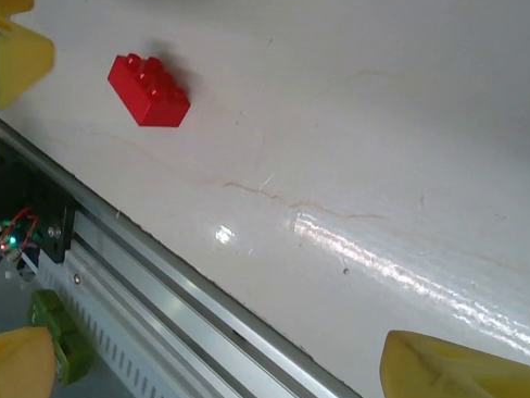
1. Is the red lego found on the right side of the jaws from the camera's view?
No
2. Looking at the wrist feed, should the fingers be moved up or down to point at the red lego?
Up
3. remaining gripper advance to the red lego?
Approx. 188 mm
